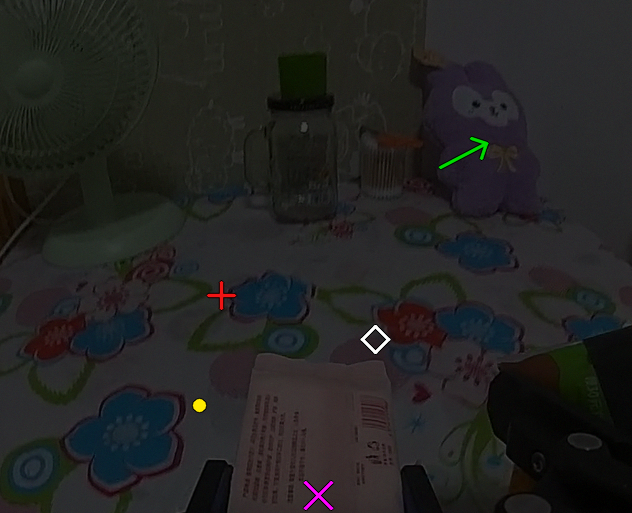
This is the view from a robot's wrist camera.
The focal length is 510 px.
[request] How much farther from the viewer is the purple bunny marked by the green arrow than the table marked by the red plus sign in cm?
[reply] 14
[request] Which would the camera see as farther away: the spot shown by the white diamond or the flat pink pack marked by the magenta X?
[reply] spot shown by the white diamond
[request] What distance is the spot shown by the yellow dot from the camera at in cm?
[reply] 32
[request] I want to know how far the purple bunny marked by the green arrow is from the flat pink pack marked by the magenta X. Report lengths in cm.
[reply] 56
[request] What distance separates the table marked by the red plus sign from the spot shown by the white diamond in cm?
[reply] 15
